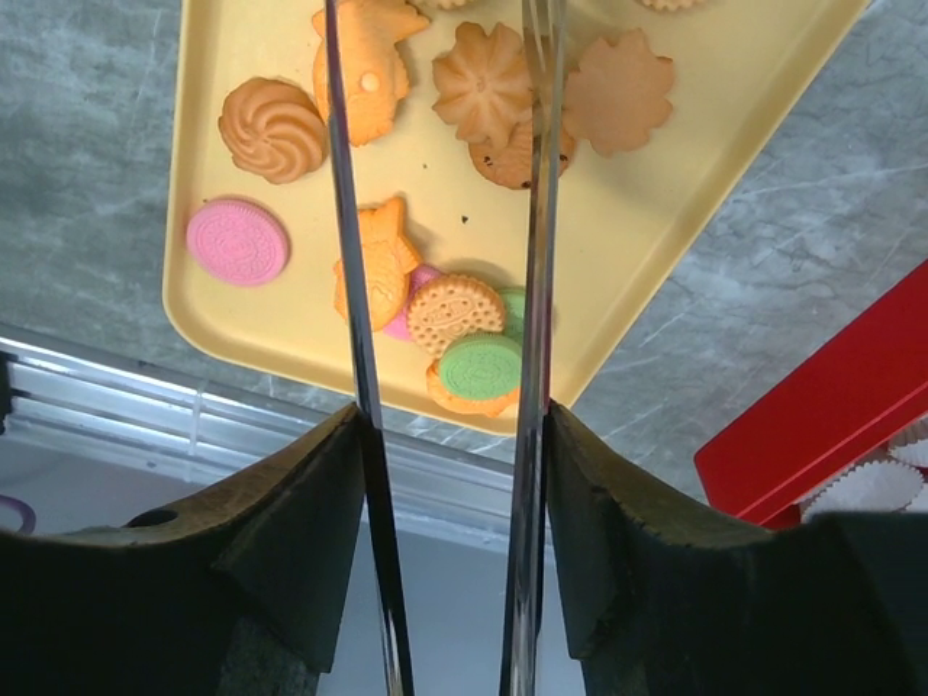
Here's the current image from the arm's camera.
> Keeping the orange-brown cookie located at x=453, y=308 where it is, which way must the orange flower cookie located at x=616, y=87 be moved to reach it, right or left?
left
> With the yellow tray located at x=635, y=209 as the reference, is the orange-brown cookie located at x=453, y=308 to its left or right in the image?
left
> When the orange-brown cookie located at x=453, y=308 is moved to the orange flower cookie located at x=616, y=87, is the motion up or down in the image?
up
